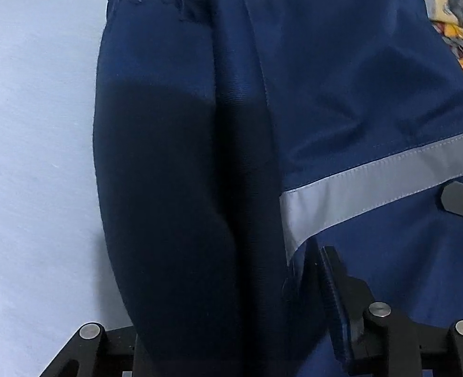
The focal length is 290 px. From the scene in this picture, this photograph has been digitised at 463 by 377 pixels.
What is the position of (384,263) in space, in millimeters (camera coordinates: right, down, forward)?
(82, 42, 140)

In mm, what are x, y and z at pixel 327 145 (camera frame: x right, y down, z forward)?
(53, -24, 155)

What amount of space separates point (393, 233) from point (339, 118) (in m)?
0.07

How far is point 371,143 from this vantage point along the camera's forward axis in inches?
6.24

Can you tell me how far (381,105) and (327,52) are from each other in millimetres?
51

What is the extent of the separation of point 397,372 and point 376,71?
7.06 inches

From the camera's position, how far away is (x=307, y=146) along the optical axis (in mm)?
152

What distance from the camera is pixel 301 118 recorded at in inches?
6.24

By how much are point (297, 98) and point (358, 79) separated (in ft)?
0.15

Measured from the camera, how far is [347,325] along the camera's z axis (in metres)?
0.07

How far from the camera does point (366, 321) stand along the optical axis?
0.226 ft

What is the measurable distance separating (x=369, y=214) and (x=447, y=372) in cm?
10.9

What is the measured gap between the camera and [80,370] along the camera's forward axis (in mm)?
53

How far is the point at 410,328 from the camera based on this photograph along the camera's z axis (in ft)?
0.19

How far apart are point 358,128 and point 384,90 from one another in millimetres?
38

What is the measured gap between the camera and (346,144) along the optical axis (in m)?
0.16

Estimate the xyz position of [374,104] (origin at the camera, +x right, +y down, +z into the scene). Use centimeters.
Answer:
(8.9, -5.3, 16.4)

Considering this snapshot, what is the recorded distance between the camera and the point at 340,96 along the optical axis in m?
0.16
